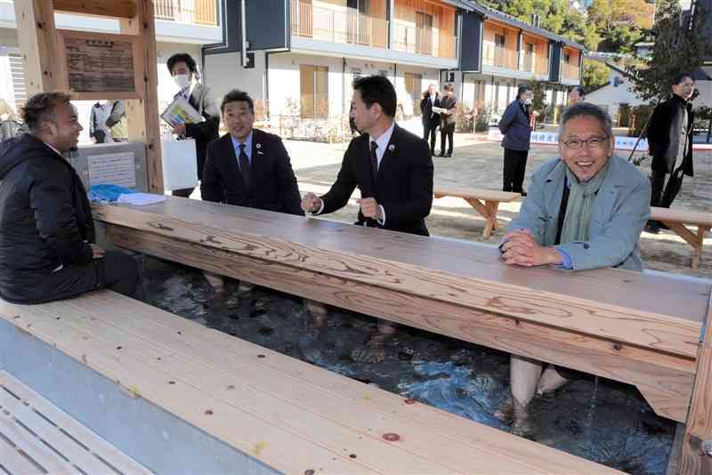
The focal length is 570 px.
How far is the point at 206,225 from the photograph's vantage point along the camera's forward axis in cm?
288

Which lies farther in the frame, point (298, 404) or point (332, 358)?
point (332, 358)

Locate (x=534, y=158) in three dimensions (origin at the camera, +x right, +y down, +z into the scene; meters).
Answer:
(4.41, -1.95, 14.08)

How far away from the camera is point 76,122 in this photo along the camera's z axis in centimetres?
303

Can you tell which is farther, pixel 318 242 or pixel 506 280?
pixel 318 242

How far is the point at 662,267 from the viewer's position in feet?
16.4

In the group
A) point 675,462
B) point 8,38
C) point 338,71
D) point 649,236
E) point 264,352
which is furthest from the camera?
point 338,71

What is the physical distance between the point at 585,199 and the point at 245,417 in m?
1.60

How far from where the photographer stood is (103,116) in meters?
7.15

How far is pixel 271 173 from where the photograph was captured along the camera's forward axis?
3922 millimetres

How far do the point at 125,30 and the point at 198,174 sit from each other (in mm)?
1493

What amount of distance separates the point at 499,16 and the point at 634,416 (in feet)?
98.5

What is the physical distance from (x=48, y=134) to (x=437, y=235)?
3.99 m

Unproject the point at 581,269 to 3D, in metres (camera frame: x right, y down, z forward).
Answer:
(0.83, 0.12, 2.09)

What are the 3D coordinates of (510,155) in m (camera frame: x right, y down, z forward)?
(2.14, -1.14, 7.90)

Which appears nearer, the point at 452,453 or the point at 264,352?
the point at 452,453

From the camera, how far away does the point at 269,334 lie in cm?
345

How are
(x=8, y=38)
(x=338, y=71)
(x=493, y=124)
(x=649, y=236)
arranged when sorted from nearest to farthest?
1. (x=649, y=236)
2. (x=8, y=38)
3. (x=338, y=71)
4. (x=493, y=124)

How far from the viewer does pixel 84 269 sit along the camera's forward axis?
2941mm

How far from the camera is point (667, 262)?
514 cm

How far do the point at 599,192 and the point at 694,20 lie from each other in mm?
10508

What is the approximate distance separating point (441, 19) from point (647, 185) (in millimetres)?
26833

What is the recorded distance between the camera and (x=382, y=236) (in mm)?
2691
